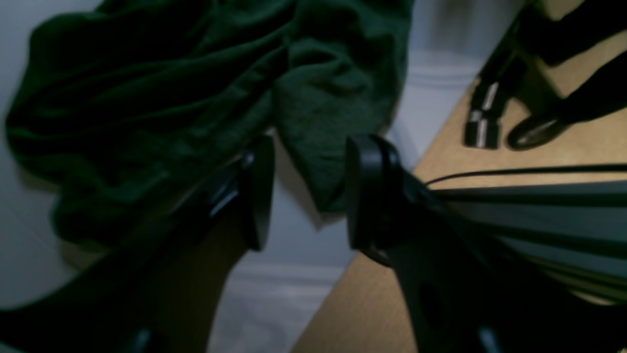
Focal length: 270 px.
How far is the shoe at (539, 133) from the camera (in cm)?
97.2
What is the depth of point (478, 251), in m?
0.06
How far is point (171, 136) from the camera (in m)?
0.22
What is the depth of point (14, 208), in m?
0.21
